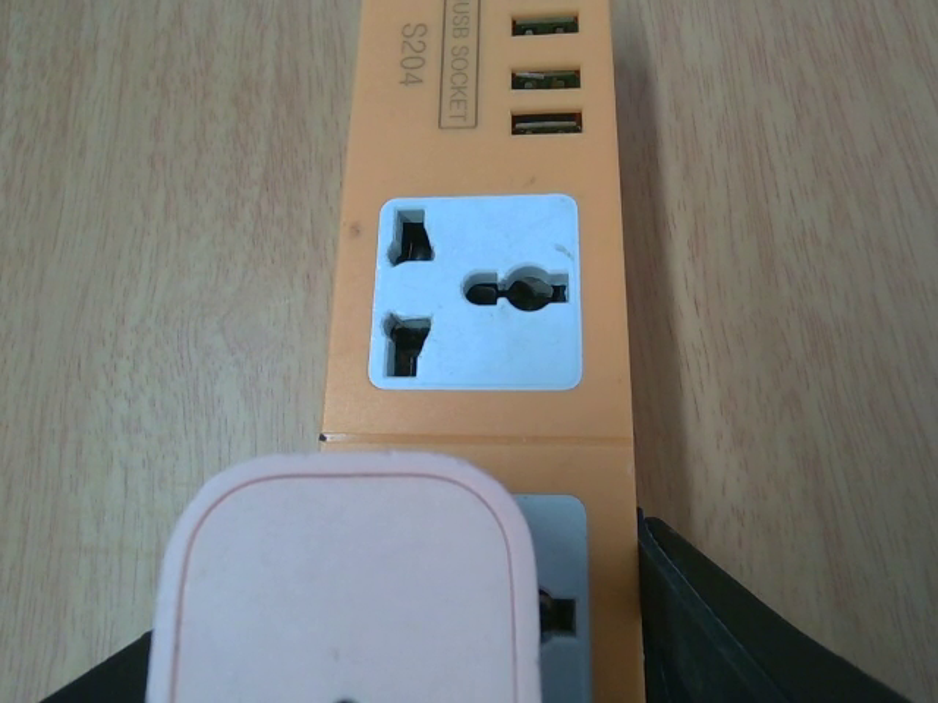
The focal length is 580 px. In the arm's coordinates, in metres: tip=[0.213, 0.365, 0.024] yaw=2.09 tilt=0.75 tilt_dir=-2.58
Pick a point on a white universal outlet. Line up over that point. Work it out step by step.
White universal outlet: at (477, 271)
Spot straight below the gripper: (468, 551)
Error right in the picture ≈ 0.002 m
Error up in the picture ≈ 0.044 m
Picture right, in the arm's axes = (cos(yaw), sin(yaw)) = (cos(2.09), sin(2.09)) = (-0.496, 0.868)
Picture up, in the arm's axes = (-sin(yaw), cos(yaw)) = (-0.868, -0.496)
Move = error right · picture right + error up · picture up = 0.002 · (-0.496, 0.868) + 0.044 · (-0.868, -0.496) = (-0.039, -0.020) m
Target = tip + move = (0.213, 0.365) + (-0.039, -0.020) = (0.174, 0.345) m
Length of the move = √((-0.039)² + (-0.020)²) = 0.044 m
Lined up before moving (within 0.02 m)? 0.044 ≥ 0.02, so no
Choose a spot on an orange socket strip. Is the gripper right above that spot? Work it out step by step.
Orange socket strip: at (487, 98)
Spot straight below the gripper: (468, 551)
Error right in the picture ≈ 0.004 m
Error up in the picture ≈ 0.077 m
Picture right, in the arm's axes = (cos(yaw), sin(yaw)) = (cos(2.09), sin(2.09)) = (-0.496, 0.868)
Picture up, in the arm's axes = (-sin(yaw), cos(yaw)) = (-0.868, -0.496)
Move = error right · picture right + error up · picture up = 0.004 · (-0.496, 0.868) + 0.077 · (-0.868, -0.496) = (-0.069, -0.035) m
Target = tip + move = (0.213, 0.365) + (-0.069, -0.035) = (0.144, 0.330) m
Length of the move = √((-0.069)² + (-0.035)²) = 0.077 m
Lined up (within 0.02 m)? 0.077 ≥ 0.02, so no
